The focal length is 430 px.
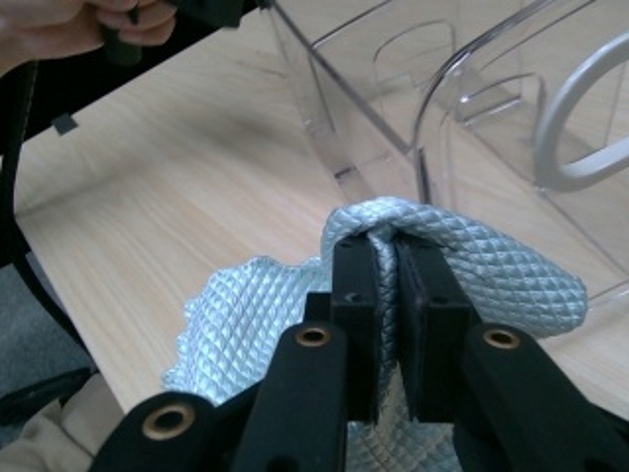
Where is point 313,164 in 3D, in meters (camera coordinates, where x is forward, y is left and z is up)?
(0.314, 0.000, 0.052)

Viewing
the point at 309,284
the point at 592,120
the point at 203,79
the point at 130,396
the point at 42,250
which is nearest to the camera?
the point at 309,284

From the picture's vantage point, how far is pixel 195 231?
0.299m

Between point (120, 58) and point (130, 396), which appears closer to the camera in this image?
point (130, 396)

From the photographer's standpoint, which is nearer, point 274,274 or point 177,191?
point 274,274

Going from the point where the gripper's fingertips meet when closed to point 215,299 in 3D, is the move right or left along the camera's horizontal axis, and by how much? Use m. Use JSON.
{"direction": "left", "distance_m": 0.042}

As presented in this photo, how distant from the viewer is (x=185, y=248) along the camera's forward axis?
0.289 metres

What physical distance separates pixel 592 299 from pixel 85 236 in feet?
1.086

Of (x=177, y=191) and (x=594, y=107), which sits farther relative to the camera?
(x=177, y=191)

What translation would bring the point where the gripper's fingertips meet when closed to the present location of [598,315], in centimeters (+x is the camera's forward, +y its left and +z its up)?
(7.1, -11.1, -2.9)

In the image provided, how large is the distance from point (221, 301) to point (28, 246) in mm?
310

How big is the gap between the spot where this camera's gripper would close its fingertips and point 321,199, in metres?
0.177

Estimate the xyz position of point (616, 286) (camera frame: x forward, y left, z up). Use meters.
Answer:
(0.189, -0.140, -0.023)

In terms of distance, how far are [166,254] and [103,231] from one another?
0.235 feet

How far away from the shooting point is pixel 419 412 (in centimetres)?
7.4

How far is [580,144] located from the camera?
25.4cm

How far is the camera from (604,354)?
171 millimetres

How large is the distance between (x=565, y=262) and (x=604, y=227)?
0.103ft

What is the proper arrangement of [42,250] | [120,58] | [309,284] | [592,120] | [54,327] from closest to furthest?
[309,284] < [592,120] < [120,58] < [42,250] < [54,327]

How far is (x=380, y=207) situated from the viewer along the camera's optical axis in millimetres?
101

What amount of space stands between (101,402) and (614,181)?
0.383 meters

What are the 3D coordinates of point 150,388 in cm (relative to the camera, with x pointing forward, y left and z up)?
(22.3, 8.4, -7.8)

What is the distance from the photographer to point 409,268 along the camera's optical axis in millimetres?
86

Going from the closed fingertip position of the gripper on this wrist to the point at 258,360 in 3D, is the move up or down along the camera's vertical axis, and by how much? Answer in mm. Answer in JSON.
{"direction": "down", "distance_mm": 25}

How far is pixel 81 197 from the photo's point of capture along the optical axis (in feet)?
1.207

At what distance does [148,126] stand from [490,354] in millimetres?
427

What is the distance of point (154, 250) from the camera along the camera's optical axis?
0.296 m
